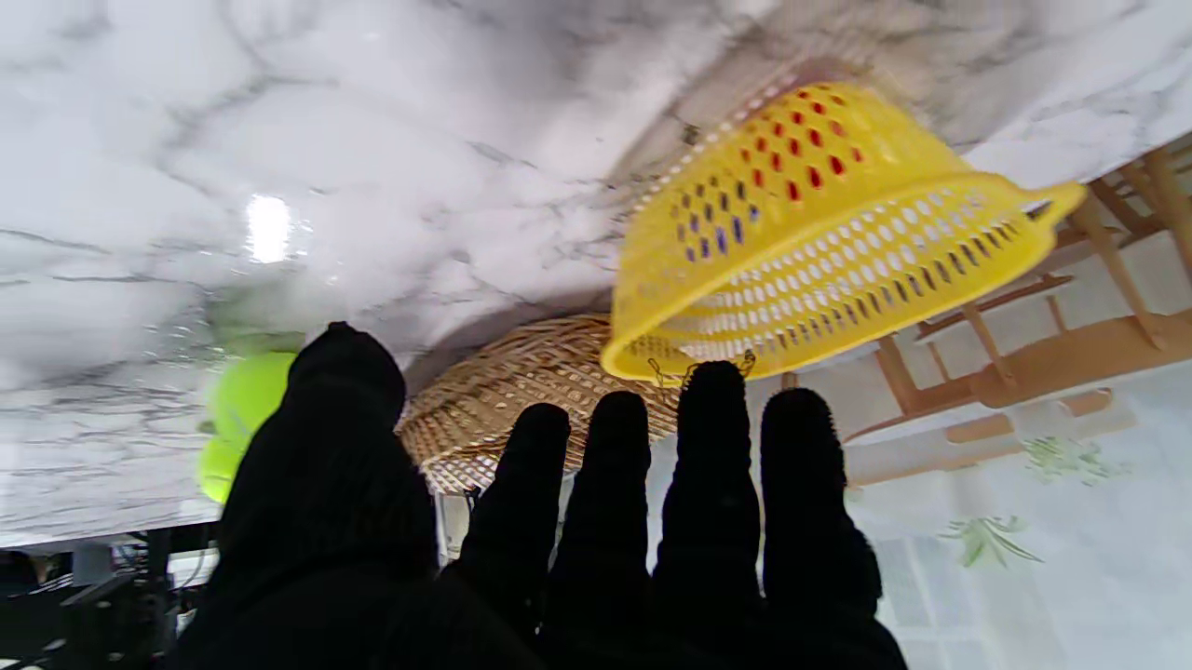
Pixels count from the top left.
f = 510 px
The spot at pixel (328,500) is 5.0 inches above the work surface.
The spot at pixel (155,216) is 0.0 inches above the work surface.
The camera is 5.4 inches above the work surface.
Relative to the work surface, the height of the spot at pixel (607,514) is 5.3 inches.
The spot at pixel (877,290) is 1.9 inches above the work surface.
